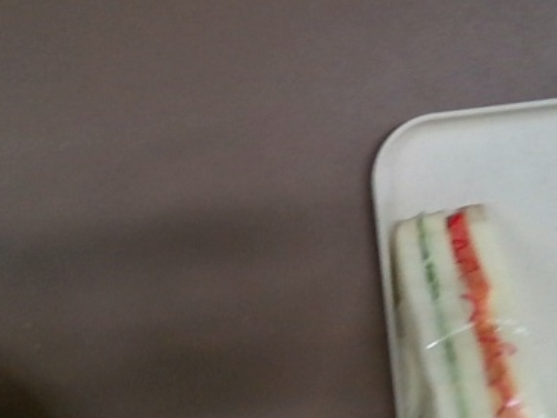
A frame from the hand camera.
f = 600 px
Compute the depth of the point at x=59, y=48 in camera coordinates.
337 mm
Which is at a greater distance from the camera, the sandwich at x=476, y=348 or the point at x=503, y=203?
the point at x=503, y=203
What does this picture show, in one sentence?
It shows a plastic-wrapped sandwich with green and red fillings on a white tray, resting on a brownish-grey surface.
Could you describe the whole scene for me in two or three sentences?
A white tray with a rounded corner sits on a plain brownish-grey surface, partly cut off at the right side of the photo. On it is a sandwich in clear plastic wrap, with white bread and visible stripes of green and red filling. The rest of the surface is mostly bare, with soft shadows and a dark patch in the bottom-left corner.
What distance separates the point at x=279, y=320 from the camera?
343 mm
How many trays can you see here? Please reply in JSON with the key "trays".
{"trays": 1}
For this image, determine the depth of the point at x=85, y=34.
335 mm
